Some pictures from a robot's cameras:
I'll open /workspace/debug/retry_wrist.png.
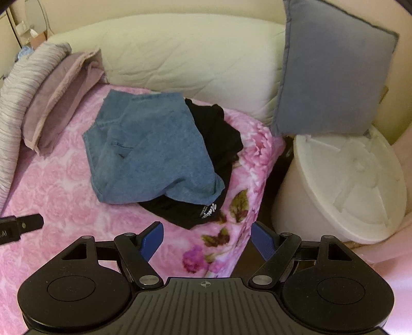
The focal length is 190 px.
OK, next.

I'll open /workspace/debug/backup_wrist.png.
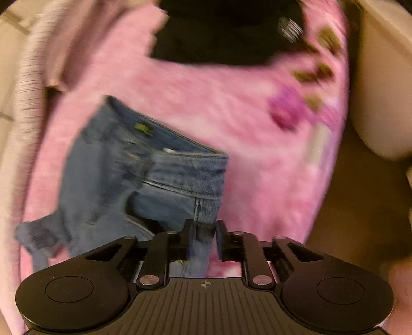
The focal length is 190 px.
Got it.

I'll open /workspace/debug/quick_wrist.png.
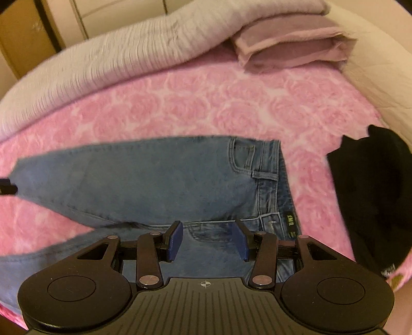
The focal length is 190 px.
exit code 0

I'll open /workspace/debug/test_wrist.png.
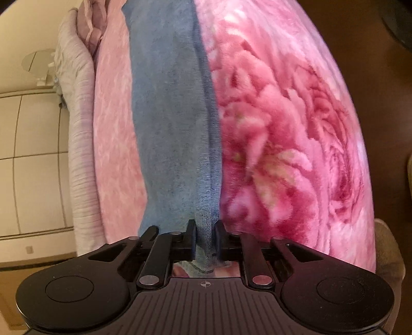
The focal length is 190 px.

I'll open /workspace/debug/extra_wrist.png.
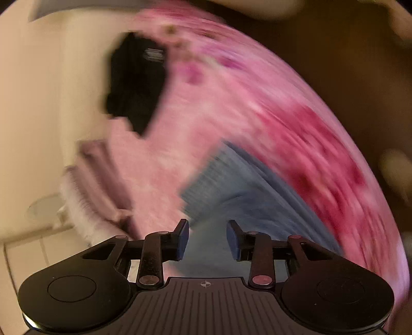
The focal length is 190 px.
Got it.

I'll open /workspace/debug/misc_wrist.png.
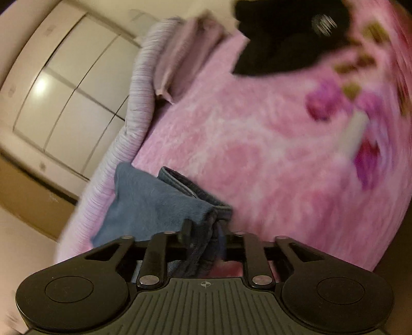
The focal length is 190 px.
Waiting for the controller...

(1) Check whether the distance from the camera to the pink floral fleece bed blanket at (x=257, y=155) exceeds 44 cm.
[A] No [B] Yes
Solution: A
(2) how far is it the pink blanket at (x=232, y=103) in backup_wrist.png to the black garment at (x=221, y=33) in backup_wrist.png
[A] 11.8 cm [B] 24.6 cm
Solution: A
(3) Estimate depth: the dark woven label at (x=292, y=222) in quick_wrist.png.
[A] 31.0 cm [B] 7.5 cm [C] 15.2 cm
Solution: A
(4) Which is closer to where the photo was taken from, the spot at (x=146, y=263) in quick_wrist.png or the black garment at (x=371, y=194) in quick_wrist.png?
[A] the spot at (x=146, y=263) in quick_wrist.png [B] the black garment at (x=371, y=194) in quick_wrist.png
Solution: A
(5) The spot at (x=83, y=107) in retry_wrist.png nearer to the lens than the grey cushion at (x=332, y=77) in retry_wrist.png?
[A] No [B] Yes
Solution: A
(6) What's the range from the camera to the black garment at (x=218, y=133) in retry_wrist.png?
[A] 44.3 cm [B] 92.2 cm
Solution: A
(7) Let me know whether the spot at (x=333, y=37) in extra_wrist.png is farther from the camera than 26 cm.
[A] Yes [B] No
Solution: A
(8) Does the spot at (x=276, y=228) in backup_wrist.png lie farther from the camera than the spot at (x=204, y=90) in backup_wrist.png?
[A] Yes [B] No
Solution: B
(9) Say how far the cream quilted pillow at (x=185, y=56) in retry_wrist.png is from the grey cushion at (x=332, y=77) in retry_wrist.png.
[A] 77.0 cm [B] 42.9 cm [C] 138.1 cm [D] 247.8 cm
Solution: B
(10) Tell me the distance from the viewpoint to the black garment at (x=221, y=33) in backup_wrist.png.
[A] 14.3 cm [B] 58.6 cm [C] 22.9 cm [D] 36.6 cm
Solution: C
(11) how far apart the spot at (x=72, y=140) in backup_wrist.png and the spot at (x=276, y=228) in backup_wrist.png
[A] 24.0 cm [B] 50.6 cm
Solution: B
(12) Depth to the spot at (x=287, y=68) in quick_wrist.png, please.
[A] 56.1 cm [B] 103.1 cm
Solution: A
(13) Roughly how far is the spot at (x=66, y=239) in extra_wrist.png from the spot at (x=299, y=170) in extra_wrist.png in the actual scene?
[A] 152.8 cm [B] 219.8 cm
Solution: B
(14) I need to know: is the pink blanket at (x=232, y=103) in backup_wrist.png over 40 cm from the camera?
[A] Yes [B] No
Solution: B
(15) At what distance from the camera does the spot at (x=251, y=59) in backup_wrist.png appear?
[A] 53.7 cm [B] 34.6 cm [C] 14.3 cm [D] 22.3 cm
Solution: D
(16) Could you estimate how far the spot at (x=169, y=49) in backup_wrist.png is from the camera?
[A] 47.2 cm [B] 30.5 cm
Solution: B
